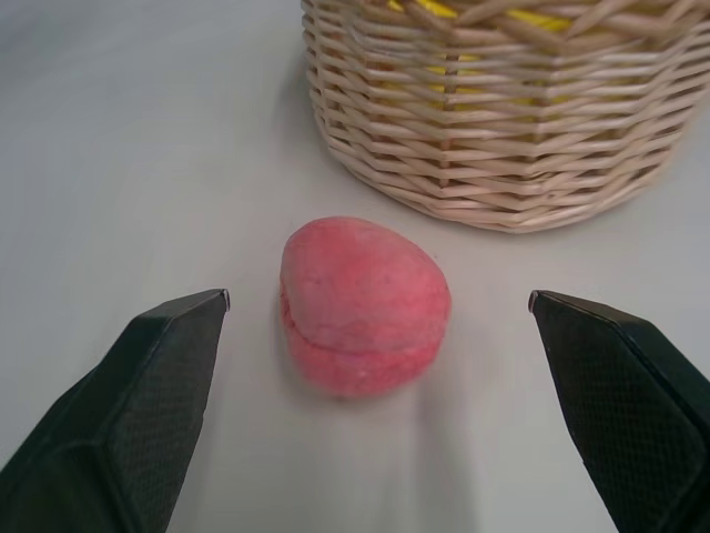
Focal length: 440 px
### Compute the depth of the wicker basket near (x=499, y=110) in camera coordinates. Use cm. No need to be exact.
16 cm

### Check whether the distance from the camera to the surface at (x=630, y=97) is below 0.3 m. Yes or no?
Yes

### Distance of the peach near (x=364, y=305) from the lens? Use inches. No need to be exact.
5 in

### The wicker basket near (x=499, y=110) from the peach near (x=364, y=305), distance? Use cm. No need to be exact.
9 cm

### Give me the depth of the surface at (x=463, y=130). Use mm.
174 mm

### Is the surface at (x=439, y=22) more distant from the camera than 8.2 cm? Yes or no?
Yes

